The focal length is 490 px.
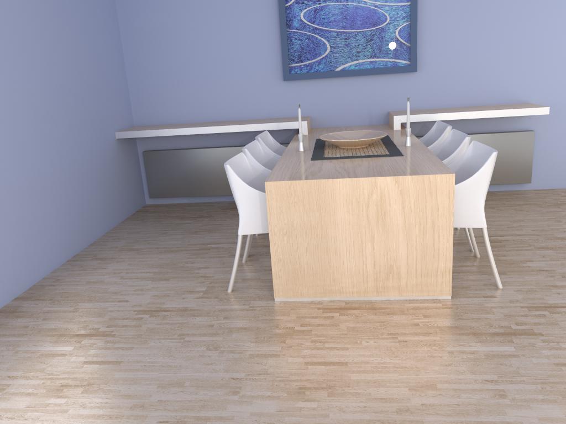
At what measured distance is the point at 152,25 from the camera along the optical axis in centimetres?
477

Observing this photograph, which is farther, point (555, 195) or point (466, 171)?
point (555, 195)

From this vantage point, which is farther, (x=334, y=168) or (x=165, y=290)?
(x=165, y=290)

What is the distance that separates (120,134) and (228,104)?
3.57 feet

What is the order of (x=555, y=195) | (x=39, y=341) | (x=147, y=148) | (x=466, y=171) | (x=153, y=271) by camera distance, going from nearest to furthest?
(x=39, y=341), (x=466, y=171), (x=153, y=271), (x=555, y=195), (x=147, y=148)

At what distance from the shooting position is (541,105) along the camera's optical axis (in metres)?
4.59

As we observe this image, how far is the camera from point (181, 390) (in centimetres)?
211

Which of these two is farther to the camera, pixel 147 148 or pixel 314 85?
pixel 147 148

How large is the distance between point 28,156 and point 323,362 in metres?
2.47

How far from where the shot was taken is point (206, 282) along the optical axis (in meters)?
3.20

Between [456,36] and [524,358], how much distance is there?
329 centimetres

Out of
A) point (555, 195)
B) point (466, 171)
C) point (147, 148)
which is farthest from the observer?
point (147, 148)

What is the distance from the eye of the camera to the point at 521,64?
451cm

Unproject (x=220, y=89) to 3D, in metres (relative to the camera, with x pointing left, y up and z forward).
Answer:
(0.62, 1.22, 4.87)

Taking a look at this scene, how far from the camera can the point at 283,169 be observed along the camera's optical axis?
2.96 metres

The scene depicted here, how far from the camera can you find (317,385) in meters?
2.08

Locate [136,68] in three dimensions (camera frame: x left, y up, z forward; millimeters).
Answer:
(1469, 1441, 4906)

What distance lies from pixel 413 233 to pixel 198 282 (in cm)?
142

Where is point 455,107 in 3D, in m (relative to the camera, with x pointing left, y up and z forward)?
(-1.63, 0.98, 4.63)

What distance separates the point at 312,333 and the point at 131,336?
96cm

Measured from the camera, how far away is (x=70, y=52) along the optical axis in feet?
12.9

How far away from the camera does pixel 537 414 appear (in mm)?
1827

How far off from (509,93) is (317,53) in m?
1.84
